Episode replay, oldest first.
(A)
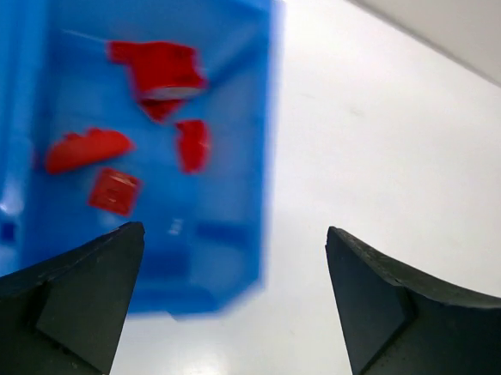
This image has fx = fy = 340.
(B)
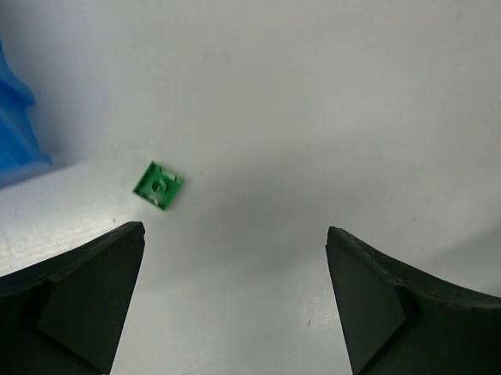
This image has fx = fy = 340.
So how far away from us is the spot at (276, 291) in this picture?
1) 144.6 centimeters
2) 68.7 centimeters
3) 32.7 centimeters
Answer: 3
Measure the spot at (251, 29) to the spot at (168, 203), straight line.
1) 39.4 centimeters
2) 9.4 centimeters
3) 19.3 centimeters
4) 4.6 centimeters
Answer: 3
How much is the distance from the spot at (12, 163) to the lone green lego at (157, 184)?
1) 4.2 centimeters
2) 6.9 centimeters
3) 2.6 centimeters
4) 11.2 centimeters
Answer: 4
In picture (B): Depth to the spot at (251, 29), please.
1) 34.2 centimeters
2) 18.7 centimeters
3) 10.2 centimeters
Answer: 1
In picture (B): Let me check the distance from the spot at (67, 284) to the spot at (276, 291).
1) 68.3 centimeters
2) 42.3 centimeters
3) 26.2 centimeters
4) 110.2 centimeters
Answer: 3
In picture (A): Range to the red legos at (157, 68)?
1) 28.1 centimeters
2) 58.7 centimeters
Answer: 1
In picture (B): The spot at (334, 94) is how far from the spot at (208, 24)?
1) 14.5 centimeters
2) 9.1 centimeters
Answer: 1
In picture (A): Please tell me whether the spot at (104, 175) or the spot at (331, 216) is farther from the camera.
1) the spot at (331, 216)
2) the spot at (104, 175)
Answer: 1
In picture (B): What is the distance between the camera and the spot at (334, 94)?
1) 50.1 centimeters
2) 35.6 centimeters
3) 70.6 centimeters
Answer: 2
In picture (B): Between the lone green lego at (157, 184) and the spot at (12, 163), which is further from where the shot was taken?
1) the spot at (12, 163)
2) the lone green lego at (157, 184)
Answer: 2
